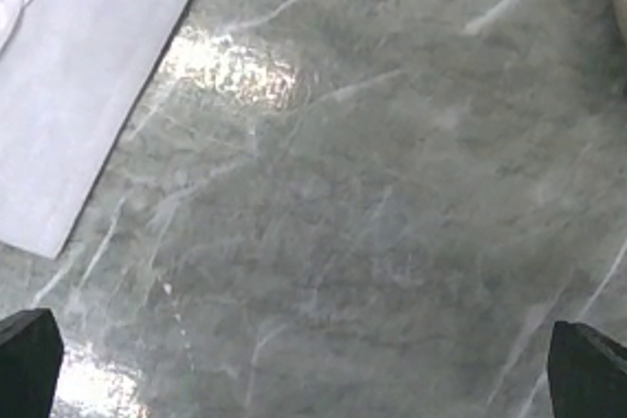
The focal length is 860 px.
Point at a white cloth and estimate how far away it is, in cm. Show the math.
Position in the image: (27, 146)
Opposite edges: (21, 26), (141, 87)
Span in pixels = √((141 - 21)² + (87 - 26)²) = 135 px
True span ≈ 3.4 cm
Depth = focal length × true span / span in pixels = 860 × 3.4 / 135 = 21.7 cm
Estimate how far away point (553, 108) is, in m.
0.257
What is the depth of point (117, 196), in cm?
24.7
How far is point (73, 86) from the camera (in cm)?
23.2
